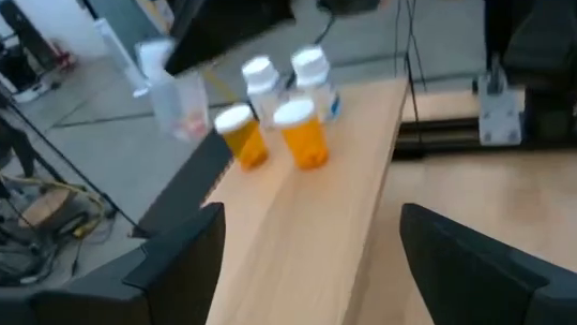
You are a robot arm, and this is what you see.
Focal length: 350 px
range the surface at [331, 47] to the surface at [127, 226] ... 2.25 meters
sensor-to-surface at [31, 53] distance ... 4.35 meters
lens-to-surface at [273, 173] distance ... 0.40 meters
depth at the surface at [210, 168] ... 2.32 meters
